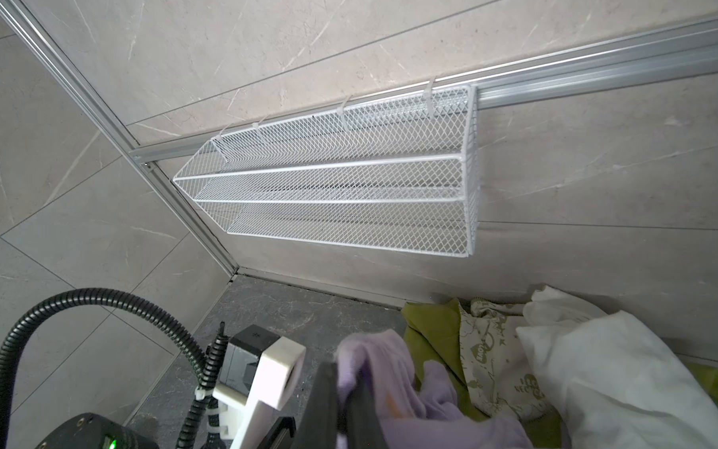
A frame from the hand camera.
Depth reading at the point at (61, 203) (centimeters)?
The point at (61, 203) sits about 53.4 centimeters away.
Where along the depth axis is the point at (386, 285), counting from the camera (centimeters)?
Around 62.2 centimeters.
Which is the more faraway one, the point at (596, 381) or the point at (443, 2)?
The point at (596, 381) is farther.
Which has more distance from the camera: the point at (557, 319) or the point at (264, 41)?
The point at (557, 319), I'd say.
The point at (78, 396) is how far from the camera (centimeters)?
It's about 57.2 centimeters away.
